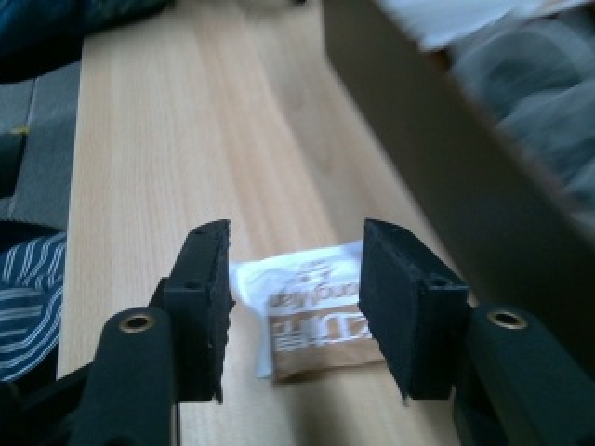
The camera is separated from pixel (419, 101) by 13.9 centimetres.
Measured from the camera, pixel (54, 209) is 102.6 centimetres away.
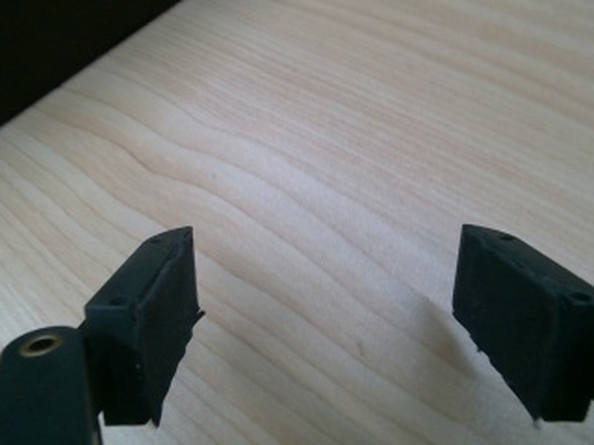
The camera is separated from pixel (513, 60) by 16.1 centimetres.
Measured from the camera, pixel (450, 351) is 11.0 centimetres away.
